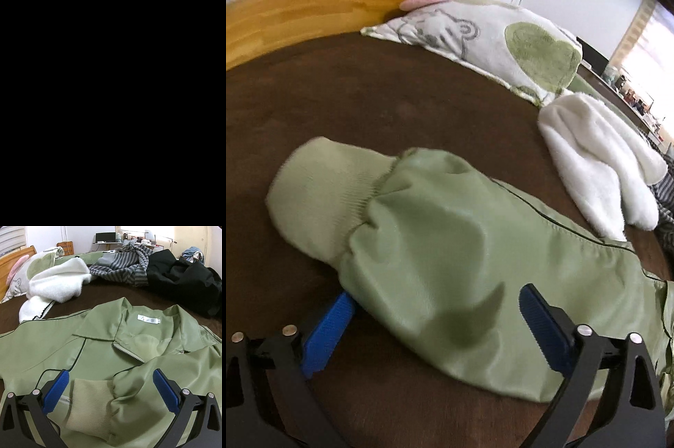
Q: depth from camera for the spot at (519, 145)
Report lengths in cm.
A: 27.9 cm
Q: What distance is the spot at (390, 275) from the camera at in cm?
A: 8.9 cm
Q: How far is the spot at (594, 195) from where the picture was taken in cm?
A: 25.0 cm
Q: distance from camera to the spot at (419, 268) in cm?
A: 9.7 cm
